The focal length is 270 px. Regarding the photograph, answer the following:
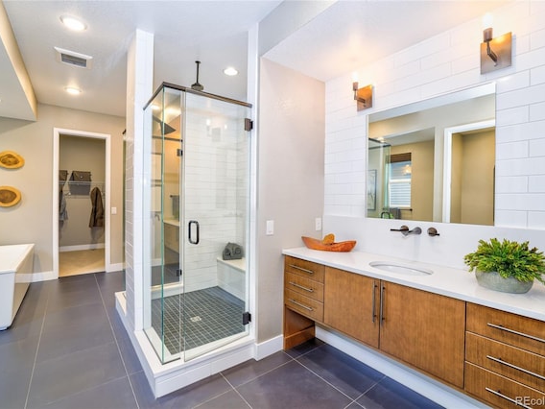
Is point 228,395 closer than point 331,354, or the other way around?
point 228,395

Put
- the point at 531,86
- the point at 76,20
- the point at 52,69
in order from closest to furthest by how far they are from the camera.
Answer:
1. the point at 531,86
2. the point at 76,20
3. the point at 52,69

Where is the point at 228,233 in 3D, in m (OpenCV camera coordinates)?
(-0.40, 0.27, 2.47)

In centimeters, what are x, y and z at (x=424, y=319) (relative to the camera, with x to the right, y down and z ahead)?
(85, 64, 152)

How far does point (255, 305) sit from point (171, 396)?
83 centimetres

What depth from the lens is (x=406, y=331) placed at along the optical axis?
1.61 metres

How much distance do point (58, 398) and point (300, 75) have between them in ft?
10.1

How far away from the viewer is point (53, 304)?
10.8 feet

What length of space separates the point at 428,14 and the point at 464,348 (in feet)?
6.50

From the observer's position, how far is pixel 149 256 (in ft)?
7.87

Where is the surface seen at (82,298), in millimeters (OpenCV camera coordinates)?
(-2506, 1231, 3534)

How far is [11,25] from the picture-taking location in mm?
2271

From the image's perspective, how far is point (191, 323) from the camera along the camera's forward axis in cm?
227

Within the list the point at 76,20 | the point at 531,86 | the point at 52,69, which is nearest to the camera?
the point at 531,86

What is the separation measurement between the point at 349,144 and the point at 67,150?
6.97 meters

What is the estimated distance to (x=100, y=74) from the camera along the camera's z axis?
126 inches

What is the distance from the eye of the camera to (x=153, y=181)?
2.31m

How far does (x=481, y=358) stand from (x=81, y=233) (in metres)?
8.18

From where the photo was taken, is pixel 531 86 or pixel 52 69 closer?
pixel 531 86

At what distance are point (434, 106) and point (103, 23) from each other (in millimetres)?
2745

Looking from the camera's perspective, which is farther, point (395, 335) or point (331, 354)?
point (331, 354)

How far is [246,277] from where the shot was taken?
2.39 m

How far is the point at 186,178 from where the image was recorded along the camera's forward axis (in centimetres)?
215
